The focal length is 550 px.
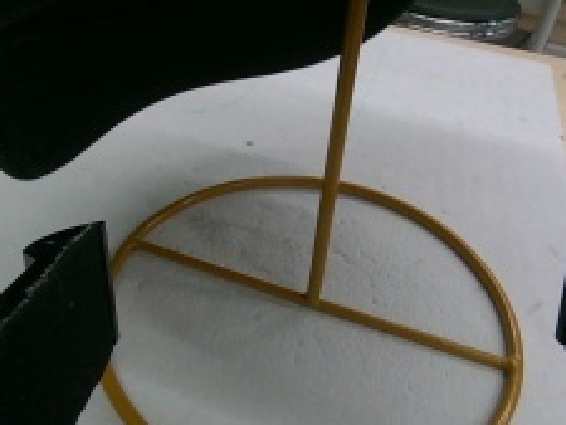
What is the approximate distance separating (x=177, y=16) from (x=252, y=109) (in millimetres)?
181

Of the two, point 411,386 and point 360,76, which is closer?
point 411,386

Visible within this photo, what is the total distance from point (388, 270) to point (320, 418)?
0.077 meters

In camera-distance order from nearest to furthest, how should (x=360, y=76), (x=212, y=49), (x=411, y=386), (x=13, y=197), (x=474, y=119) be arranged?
(x=212, y=49), (x=411, y=386), (x=13, y=197), (x=474, y=119), (x=360, y=76)

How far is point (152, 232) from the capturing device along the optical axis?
23.3 cm

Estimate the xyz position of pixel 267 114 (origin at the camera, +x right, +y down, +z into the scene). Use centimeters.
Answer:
(-0.9, -5.8, 32.6)

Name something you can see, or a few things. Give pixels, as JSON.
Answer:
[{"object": "thin gold wire stand", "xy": [348, 313]}]

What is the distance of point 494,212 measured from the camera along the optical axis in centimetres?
26.8

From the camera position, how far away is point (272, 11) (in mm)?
156

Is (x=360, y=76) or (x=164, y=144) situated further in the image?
(x=360, y=76)

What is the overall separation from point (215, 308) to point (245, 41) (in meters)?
0.097

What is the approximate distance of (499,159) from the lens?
30.7 centimetres

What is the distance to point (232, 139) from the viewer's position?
300 millimetres

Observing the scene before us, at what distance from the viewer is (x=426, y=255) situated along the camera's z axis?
0.778 ft

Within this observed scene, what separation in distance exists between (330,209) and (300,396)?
0.062m

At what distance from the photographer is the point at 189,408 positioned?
17.1 cm

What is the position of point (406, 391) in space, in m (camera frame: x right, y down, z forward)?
(0.041, 0.060, 0.182)

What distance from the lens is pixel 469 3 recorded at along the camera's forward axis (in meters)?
1.065
